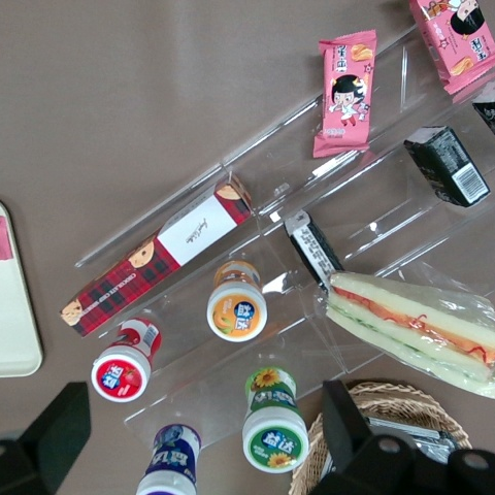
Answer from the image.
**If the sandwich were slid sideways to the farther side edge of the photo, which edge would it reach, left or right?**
left

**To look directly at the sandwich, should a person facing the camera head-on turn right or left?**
left

